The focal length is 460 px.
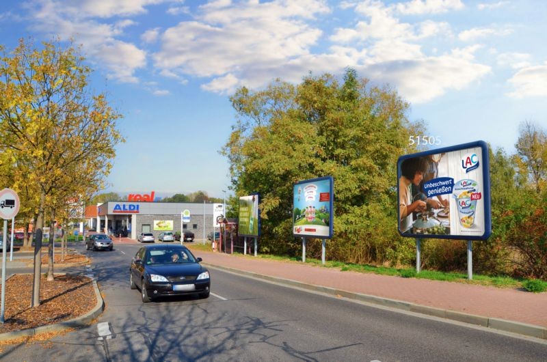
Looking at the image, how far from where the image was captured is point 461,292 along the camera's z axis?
462 inches

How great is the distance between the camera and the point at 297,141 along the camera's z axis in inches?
1120

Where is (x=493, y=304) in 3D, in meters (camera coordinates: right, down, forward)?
(4.79, 2.70, 9.93)

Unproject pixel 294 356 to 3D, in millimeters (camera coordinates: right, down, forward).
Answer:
(303, 2552, 6629)

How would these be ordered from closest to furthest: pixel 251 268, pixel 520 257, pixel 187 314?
pixel 187 314 → pixel 520 257 → pixel 251 268

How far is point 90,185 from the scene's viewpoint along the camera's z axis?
1462cm

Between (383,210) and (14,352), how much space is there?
71.2ft

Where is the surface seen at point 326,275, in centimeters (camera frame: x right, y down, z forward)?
(198, 354, 1705)

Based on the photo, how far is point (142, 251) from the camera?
1401 centimetres

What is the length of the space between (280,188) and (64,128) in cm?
1865

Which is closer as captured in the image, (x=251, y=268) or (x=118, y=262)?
(x=251, y=268)

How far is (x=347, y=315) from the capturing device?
31.9 ft

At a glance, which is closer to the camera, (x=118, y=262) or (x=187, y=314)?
(x=187, y=314)

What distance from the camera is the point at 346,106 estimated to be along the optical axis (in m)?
30.2

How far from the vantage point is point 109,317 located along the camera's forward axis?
9.77m

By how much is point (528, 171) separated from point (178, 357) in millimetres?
44279

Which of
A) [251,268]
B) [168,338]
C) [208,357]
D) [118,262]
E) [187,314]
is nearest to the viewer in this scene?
[208,357]

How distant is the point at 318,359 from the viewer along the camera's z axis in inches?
253

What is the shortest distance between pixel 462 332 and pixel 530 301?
3.06 metres

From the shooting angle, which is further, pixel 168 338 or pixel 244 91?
pixel 244 91

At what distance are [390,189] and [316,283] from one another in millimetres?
16357

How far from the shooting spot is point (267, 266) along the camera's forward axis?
71.8ft

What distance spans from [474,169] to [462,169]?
1.42 feet
